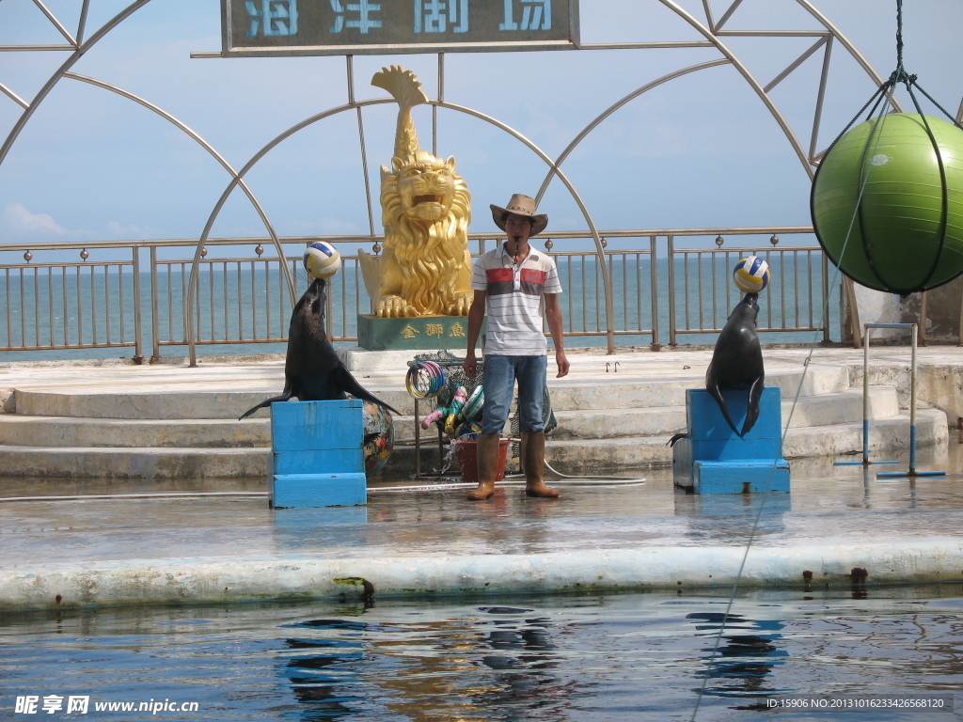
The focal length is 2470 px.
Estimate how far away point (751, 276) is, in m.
15.42
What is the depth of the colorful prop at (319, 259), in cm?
1537.9
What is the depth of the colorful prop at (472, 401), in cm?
1700.0
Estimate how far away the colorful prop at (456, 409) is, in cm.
1712.5
